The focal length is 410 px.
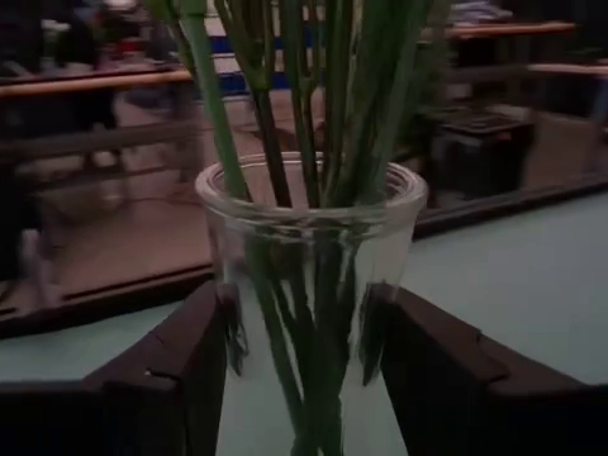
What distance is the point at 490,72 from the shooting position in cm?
353.0

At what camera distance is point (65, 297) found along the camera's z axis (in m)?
0.267

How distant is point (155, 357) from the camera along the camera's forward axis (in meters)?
0.063

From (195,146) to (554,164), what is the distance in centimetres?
268.6

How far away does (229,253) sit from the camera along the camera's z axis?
8.1cm

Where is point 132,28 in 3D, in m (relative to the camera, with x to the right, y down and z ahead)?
(-1.073, -1.246, 2.466)

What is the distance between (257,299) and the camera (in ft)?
0.272

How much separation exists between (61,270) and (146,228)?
0.553 meters

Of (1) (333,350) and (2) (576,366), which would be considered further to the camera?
(2) (576,366)

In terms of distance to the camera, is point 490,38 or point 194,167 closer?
point 194,167

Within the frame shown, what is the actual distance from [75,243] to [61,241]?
10.7 cm

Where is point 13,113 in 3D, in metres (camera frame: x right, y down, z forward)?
(-1.559, -0.617, 2.055)

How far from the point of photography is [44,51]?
7.494 feet

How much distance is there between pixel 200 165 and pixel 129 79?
2.286 feet

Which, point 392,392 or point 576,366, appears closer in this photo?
point 392,392

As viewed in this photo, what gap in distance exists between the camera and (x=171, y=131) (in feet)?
7.957

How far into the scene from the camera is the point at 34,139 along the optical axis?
212.9 cm

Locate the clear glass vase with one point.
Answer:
(309, 298)
